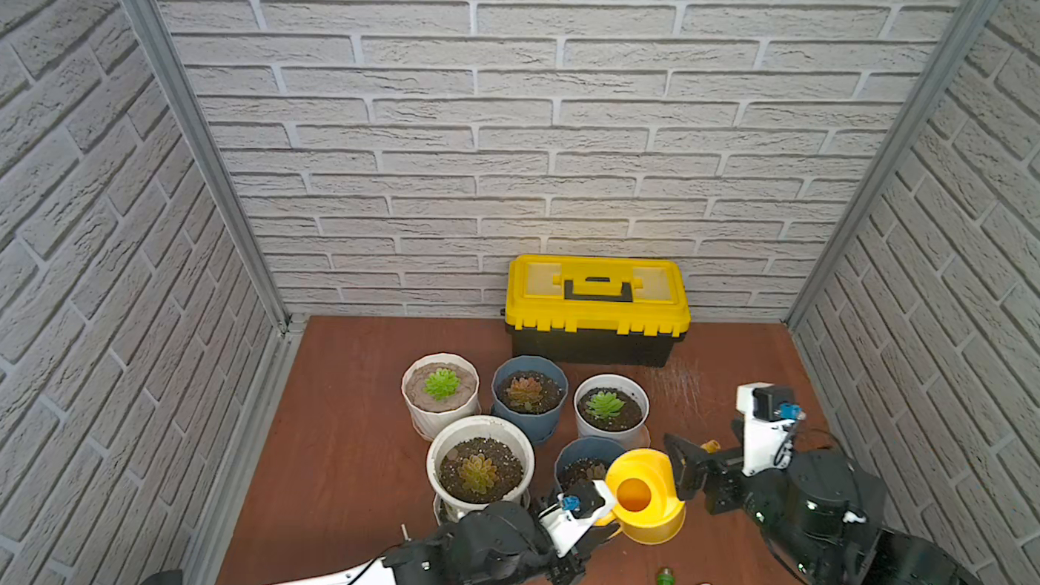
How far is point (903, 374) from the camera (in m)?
0.921
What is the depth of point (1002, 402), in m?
0.740
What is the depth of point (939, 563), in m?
0.448
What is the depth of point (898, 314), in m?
0.931
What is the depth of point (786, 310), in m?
1.248
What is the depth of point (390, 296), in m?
1.219
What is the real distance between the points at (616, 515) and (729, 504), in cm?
12.9
